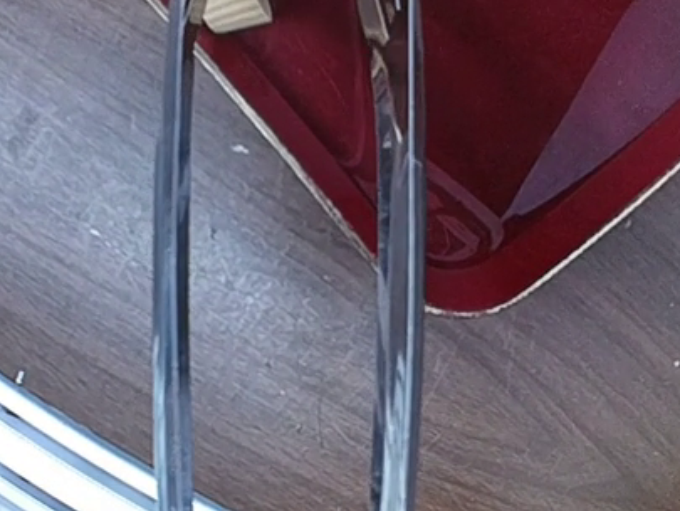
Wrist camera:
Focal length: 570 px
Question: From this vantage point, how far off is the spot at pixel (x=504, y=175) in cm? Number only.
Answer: 16.9

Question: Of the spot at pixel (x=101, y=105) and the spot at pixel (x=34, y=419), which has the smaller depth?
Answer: spot at pixel (x=101, y=105)

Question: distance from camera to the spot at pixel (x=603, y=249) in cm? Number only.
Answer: 17.7

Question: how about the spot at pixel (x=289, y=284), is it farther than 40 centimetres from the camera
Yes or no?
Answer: no

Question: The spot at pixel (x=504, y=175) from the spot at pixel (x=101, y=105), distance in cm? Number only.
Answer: 12.5

